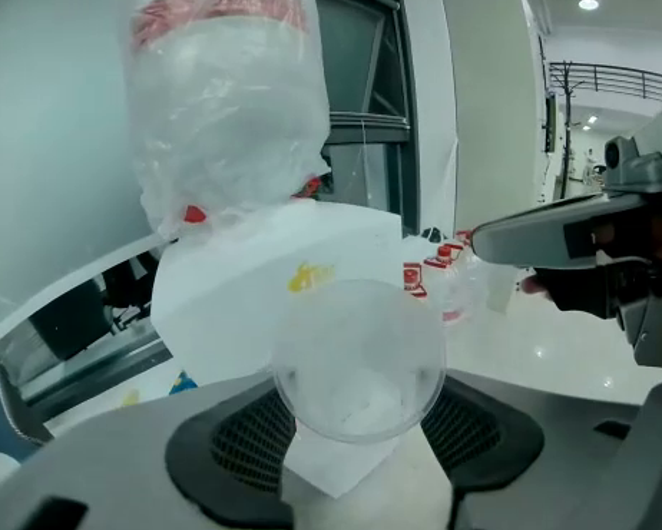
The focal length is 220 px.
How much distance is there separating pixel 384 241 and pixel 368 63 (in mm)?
1441

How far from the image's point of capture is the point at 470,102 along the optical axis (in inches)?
31.34

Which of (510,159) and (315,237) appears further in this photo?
(510,159)

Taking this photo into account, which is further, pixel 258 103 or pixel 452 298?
pixel 452 298

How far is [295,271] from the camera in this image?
20.2 cm

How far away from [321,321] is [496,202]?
4.003ft

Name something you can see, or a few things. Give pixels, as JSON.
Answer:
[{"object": "clear plastic cup", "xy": [360, 357]}]

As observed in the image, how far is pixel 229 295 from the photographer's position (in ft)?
0.568

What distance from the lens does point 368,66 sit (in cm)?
104.1

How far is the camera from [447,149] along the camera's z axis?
100.4 centimetres

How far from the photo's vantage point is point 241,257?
19.4 centimetres

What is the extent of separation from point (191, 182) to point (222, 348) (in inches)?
6.09

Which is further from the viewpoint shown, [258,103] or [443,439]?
[258,103]

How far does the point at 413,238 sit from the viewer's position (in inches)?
53.10

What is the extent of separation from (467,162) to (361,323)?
48.99 inches

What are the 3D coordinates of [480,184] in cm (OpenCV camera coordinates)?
(77.5, -43.0, 93.6)

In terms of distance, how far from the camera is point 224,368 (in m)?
0.186

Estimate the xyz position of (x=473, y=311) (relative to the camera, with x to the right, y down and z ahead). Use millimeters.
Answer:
(768, 259, 1015)
